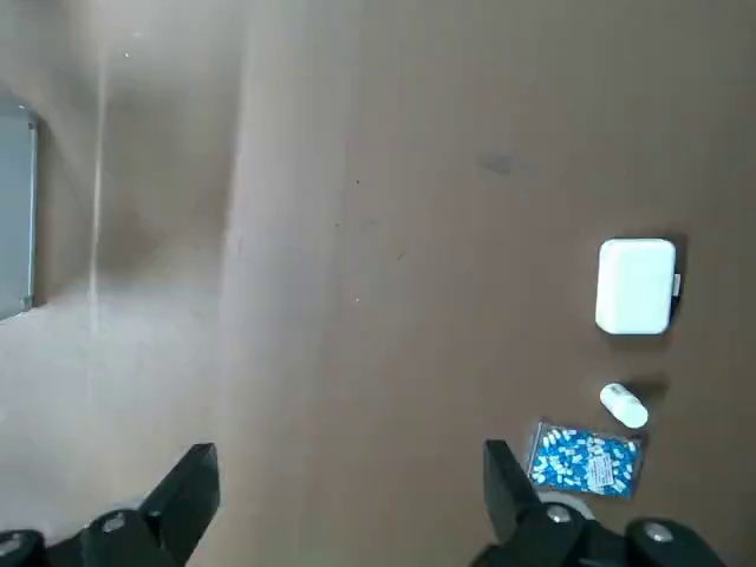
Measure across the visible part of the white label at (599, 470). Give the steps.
Real span ≈ 4.3 cm
Edge pixels: (598, 456), (601, 488)
Span in pixels = √((601 - 598)² + (488 - 456)²) = 32 px
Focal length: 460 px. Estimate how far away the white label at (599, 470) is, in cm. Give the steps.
Distance from the camera = focal length · real span / span in pixels = 460 · 4.3 / 32 = 61.8 cm
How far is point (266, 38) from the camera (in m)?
0.51
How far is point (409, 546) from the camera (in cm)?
62.4
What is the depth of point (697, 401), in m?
0.57
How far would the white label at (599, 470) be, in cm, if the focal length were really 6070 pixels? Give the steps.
Distance from the camera = focal length · real span / span in pixels = 6070 · 4.3 / 32 = 815.7 cm
